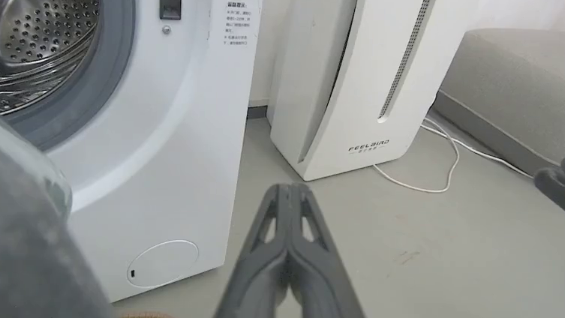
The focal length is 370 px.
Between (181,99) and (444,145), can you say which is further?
(444,145)

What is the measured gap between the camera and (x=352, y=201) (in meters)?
0.94

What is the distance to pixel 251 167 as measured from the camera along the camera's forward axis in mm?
964

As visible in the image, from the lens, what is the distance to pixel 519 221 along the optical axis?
3.232ft

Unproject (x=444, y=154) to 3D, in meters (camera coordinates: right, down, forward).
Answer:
(0.540, -0.013, 1.203)

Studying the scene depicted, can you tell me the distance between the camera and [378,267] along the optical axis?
77.8 centimetres

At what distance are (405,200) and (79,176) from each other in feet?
2.60

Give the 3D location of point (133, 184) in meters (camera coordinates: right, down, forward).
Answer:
(-0.188, 0.033, 0.467)

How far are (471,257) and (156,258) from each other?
0.71m

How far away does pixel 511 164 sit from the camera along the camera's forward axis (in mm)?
1185

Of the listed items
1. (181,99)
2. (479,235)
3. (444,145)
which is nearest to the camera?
(181,99)

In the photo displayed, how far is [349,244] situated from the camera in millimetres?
815

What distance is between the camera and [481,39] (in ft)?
3.83

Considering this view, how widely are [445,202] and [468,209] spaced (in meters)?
0.07

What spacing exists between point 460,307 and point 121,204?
0.68m

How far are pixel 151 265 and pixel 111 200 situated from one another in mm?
157

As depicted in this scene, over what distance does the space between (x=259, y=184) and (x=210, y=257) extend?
0.31m

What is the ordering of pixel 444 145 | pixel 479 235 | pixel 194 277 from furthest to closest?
pixel 444 145 → pixel 479 235 → pixel 194 277

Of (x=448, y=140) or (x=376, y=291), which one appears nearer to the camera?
(x=376, y=291)

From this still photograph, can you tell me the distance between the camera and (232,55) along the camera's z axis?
16.58 inches

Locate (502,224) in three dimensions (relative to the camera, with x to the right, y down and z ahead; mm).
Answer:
(599, 180, 962)

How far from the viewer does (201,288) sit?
0.65 meters

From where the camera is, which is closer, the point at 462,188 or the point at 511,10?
the point at 462,188
